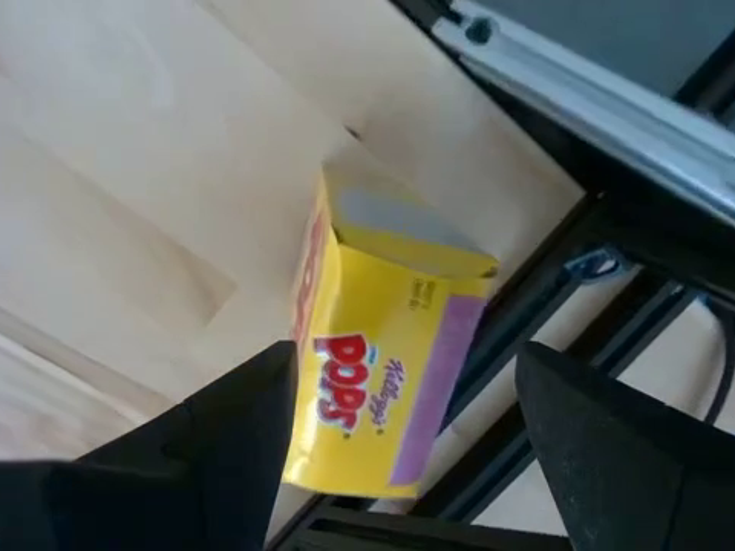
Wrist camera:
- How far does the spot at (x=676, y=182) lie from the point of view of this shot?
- ~17.1 centimetres.
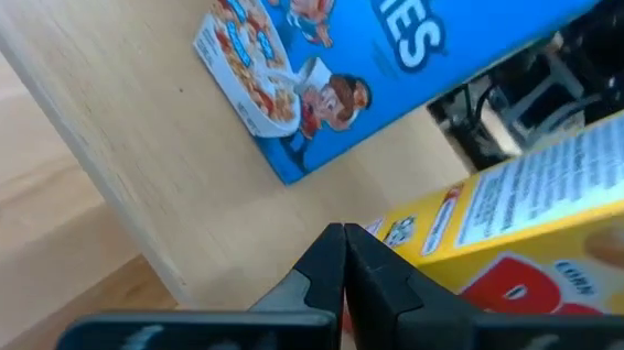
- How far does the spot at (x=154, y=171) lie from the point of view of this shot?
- ~12.4 centimetres.
